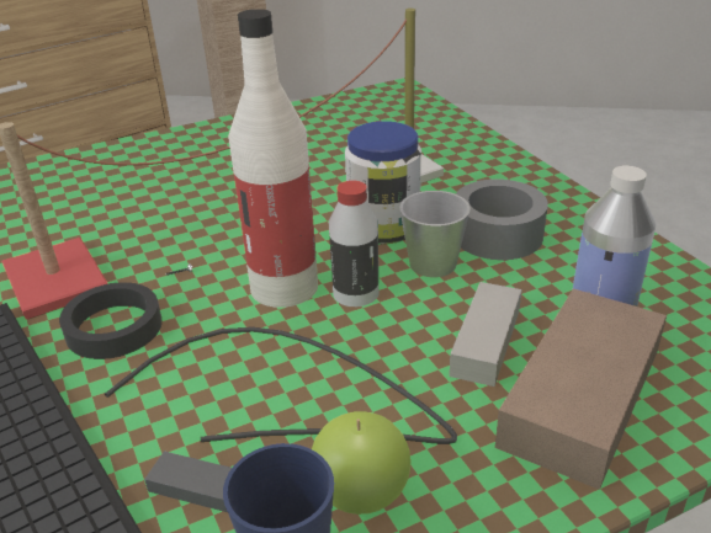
<question>The cup at [282, 501]: more than 10 inches from the lens or not?
a) No
b) Yes</question>
<answer>b</answer>
<question>Please tell me the depth of pixel [300, 456] as seen from the camera.
a) 10.4 inches
b) 20.2 inches</question>
<answer>b</answer>
<question>Which is closer to where the photo was taken from, the block at [486, 334] or the jar at [385, 171]?
a) the jar
b) the block</question>
<answer>b</answer>
<question>Say which is more distant from the camera: pixel [27, 69] or pixel [136, 468].
a) pixel [27, 69]
b) pixel [136, 468]</question>
<answer>a</answer>
